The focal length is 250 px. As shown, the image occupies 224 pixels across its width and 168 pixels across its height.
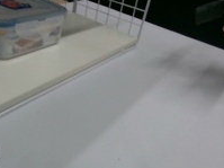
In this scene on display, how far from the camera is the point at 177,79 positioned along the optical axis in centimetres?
38.8

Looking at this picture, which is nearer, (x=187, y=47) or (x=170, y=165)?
(x=170, y=165)

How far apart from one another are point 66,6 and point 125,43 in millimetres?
219

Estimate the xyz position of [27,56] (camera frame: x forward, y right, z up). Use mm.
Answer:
(314, -111, 35)

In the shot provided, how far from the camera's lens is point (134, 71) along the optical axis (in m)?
0.38

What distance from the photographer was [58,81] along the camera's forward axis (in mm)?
296

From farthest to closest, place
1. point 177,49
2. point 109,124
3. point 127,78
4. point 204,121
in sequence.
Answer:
1. point 177,49
2. point 127,78
3. point 204,121
4. point 109,124

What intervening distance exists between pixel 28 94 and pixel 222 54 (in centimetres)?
42.6

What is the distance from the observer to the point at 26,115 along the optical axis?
0.24 metres

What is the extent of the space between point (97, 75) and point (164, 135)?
0.430 ft

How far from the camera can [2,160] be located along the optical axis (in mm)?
187

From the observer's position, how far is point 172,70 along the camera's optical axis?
41.5cm

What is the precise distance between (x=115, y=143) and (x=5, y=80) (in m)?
0.14

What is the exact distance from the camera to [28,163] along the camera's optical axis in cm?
19.1

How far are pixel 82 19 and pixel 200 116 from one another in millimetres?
294

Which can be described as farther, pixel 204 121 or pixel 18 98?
pixel 204 121

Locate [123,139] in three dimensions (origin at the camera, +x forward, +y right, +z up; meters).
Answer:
(0.244, 0.011, -0.055)

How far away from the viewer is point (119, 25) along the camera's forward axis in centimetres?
53.8

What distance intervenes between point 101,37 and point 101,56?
73 millimetres

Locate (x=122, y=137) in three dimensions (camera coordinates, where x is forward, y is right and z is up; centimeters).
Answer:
(24.7, 1.0, -5.4)

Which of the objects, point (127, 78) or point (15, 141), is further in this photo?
point (127, 78)

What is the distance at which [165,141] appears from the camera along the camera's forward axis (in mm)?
257

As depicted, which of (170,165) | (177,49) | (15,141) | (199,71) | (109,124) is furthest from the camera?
(177,49)
